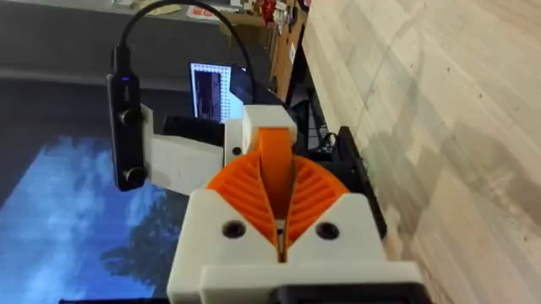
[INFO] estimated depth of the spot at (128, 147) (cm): 31.9
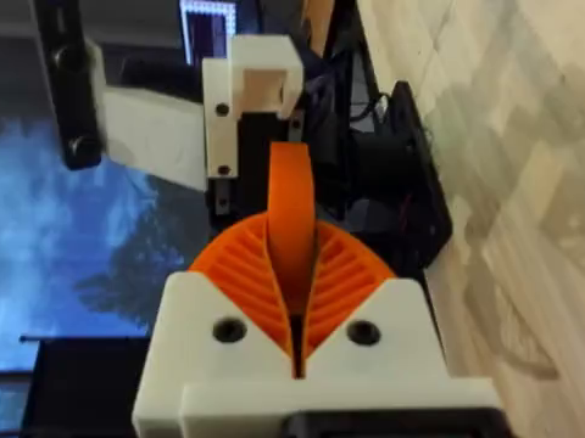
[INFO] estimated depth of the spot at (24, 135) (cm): 248.2
